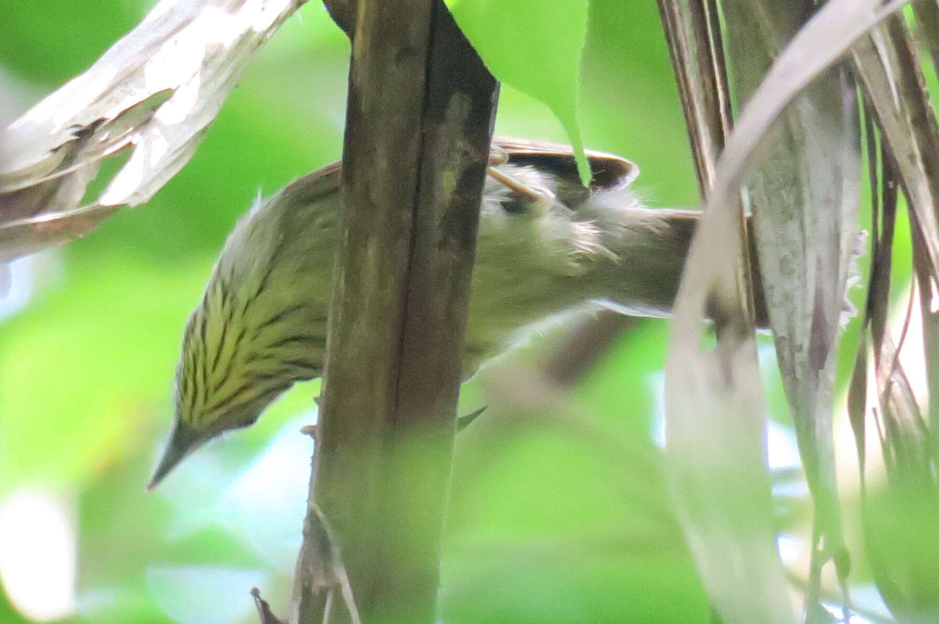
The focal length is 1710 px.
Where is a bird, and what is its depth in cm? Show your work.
Position in the image: (504, 298)
Edges: (185, 345), (697, 214)
Size in pixels = √((697 - 185)² + (345 - 214)²) = 528 px
Real size ≈ 8.8 cm
Depth = focal length × real size / size in pixels = 1710 × 8.8 / 528 = 28.5 cm
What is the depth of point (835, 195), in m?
0.187
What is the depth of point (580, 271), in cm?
28.4
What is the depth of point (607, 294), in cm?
28.8
